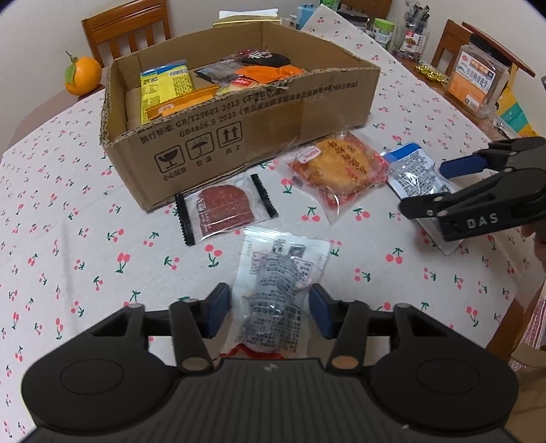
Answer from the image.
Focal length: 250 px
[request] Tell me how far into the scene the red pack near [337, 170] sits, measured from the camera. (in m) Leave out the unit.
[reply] 0.194
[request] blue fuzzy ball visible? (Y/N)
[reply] N
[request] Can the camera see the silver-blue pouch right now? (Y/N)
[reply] Y
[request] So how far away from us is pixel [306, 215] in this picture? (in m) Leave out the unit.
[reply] 0.196
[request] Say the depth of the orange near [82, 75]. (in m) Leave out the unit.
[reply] 0.301
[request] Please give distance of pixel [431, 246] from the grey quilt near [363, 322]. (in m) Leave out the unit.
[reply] no grey quilt visible
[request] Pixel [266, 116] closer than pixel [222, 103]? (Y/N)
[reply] N
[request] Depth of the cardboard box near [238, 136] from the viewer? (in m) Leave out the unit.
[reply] 0.184
